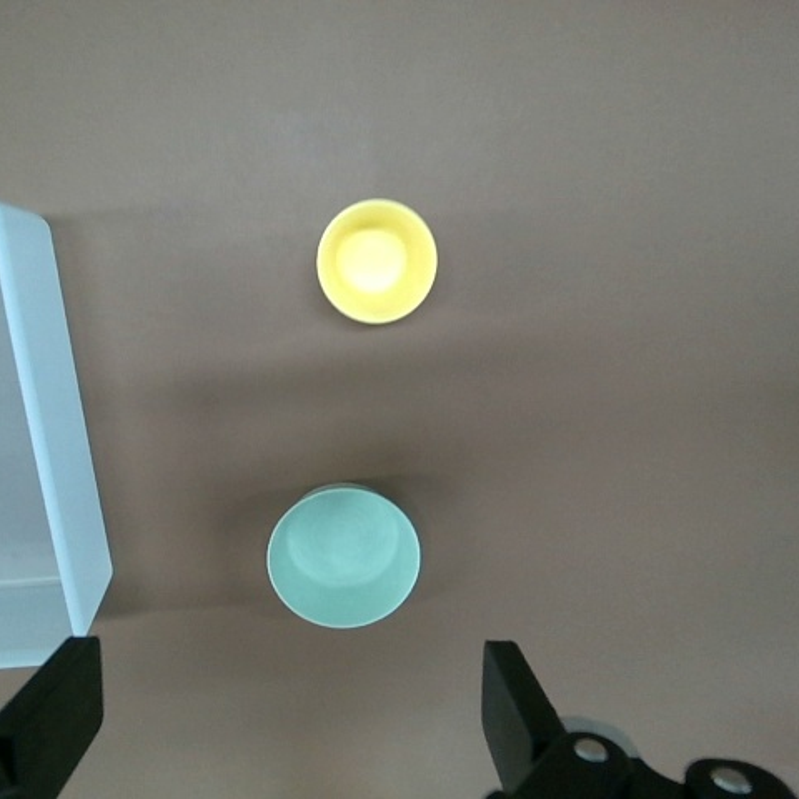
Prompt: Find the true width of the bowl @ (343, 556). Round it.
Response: 0.12m

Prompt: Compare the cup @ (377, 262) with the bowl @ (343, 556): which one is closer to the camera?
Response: the cup

